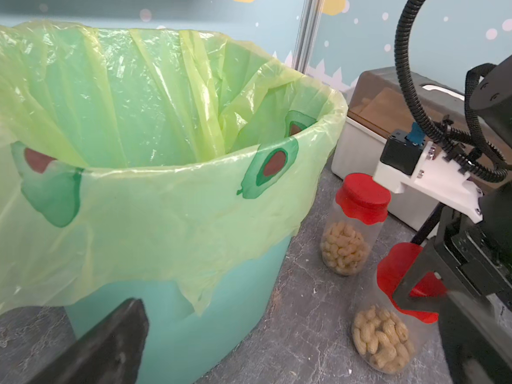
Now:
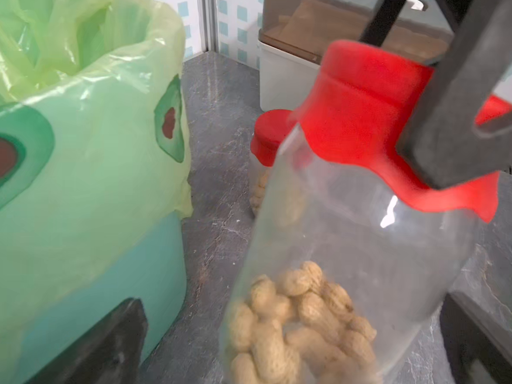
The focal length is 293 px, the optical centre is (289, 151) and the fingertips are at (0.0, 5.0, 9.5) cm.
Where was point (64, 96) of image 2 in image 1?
[306, 137]
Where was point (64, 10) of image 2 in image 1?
[258, 80]
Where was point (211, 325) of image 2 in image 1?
[281, 342]
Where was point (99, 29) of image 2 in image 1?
[273, 94]
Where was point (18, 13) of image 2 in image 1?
[219, 73]
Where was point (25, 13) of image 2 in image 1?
[222, 73]
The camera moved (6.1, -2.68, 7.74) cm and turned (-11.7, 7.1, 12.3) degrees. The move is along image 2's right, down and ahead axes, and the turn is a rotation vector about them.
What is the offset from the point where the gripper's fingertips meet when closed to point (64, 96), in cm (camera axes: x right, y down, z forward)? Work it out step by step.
Same point in image 1: (306, 137)
Lens distortion: small
Corrected for the turn = (306, 137) rotated by (11.7, -7.1, -12.3) degrees = (260, 76)
Shift in x = 260 - 64 = 196 px
Pixels from centre = 260 - 289 = -29 px
Depth = (focal length × move right - pixels from centre × move ahead) / shift = (293 × 6.1 - (-29) × 7.74) / 196 = (1787.3 - (-224.46)) / 196 = 2011.76 / 196 = 10.3 cm
Right of the camera = (x - centre x) × depth / focal length = (64 - 289) × 10.3 / 293 = -7.9 cm
Down from the camera = (y - centre y) × depth / focal length = (96 - 151) × 10.3 / 293 = -1.9 cm
From the fingertips = (right, down, depth) - fingertips = (-7.9, -1.9, 10.3) - (0.0, 5.0, 9.5) = (-7.9, -6.9, 0.8) cm
Would the fingertips close on that exact spot? no
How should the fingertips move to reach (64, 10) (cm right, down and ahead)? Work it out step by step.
Same point in image 1: (258, 80)
Lens distortion: small
Corrected for the turn = (258, 80) rotated by (11.7, -7.1, -12.3) degrees = (194, 24)
Shift in x = 194 - 64 = 130 px
Pixels from centre = 194 - 289 = -95 px
Depth = (focal length × move right - pixels from centre × move ahead) / shift = (293 × 6.1 - (-95) × 7.74) / 130 = (1787.3 - (-735.3)) / 130 = 2522.6 / 130 = 19.4 cm
Right of the camera ≈ -15.0 cm
Down from the camera ≈ -8.7 cm
From the fingertips = (right, down, depth) - fingertips = (-15.0, -8.7, 19.4) - (0.0, 5.0, 9.5) = (-15.0, -13.7, 9.9) cm
Would the fingertips close on that exact spot? no
